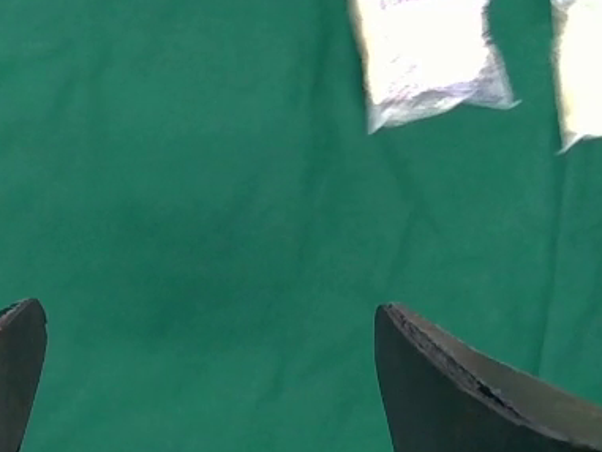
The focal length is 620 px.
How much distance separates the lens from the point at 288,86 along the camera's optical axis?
0.38 m

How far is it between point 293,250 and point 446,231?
4.03 inches

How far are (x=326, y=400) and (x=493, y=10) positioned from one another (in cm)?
27.0

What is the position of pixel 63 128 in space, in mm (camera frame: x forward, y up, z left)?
(349, 57, 137)

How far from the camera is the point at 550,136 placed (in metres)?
0.43

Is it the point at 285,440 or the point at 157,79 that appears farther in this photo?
the point at 285,440

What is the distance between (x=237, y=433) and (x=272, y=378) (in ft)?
0.14

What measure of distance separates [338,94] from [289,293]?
0.13 meters

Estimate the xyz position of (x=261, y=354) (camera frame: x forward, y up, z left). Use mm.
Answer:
(394, -82, 26)

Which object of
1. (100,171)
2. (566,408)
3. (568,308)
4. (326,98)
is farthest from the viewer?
(568,308)

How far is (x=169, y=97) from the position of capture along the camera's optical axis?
362 mm

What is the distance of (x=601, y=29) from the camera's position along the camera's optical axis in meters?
0.41

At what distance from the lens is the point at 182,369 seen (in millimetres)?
383

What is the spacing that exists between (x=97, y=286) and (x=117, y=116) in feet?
0.34

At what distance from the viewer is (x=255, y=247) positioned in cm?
38.5

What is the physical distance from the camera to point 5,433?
117 mm

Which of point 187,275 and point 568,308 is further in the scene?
point 568,308

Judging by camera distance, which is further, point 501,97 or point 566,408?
point 501,97

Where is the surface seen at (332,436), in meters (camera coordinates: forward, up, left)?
(0.413, -0.140, -0.021)

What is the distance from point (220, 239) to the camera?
0.38 m

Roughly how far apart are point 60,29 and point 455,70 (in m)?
0.23

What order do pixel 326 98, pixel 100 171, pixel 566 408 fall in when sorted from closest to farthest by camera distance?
pixel 566 408 < pixel 100 171 < pixel 326 98

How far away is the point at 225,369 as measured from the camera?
39.0cm
